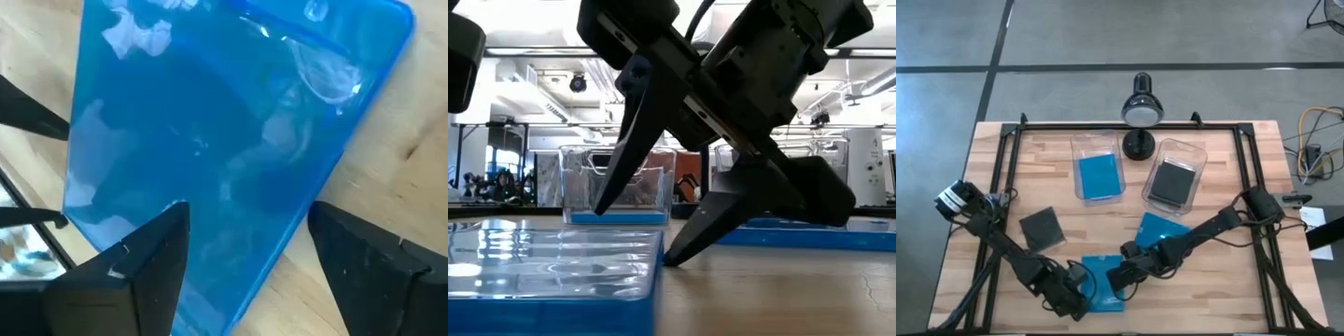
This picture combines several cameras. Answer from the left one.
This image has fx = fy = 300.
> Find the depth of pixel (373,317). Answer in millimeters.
73 millimeters, roughly.
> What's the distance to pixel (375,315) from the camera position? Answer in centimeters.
7.2 centimeters.
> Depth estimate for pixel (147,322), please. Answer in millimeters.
64 millimeters from the camera.
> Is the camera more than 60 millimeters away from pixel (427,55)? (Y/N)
Y
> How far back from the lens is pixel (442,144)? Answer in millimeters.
Pixel (442,144) sits about 85 millimeters away.
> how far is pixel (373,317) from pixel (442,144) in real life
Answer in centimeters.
Just about 5.2 centimeters.
